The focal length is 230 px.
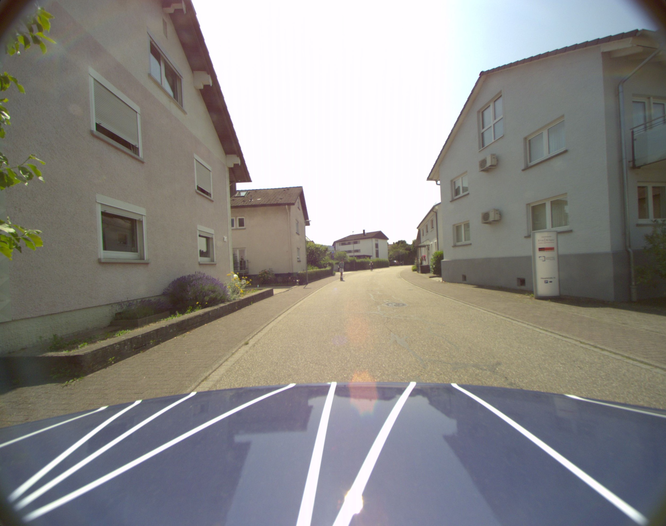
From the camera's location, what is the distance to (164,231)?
6.91 m

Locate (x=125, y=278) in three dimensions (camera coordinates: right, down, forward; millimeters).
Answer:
(-4922, 304, 5509)

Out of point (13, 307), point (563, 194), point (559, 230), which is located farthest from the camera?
point (559, 230)

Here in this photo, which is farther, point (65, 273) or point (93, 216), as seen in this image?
point (93, 216)

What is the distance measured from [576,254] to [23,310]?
13.7m

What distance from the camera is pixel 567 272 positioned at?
8073 mm

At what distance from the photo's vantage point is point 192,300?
21.4ft

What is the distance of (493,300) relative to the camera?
9.14 metres

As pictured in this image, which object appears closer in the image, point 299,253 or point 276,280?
point 276,280

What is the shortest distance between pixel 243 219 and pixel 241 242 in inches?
76.7

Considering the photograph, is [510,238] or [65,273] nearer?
[65,273]

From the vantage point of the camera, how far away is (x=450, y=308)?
331 inches

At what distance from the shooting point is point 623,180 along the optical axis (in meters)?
7.00

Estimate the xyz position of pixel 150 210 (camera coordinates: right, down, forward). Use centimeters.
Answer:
(-501, -150, 637)

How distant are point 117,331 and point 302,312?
475cm

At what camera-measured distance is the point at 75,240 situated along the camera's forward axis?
4.45 meters

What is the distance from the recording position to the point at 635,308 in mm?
6822

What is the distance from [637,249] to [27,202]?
1451cm

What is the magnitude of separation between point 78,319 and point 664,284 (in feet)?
48.7

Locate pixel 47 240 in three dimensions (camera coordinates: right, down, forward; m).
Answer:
(-4.92, -0.44, 4.01)

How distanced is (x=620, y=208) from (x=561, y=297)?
3.13 m

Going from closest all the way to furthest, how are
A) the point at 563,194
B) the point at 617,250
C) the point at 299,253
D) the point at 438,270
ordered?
the point at 617,250
the point at 563,194
the point at 438,270
the point at 299,253

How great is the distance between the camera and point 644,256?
23.3 feet
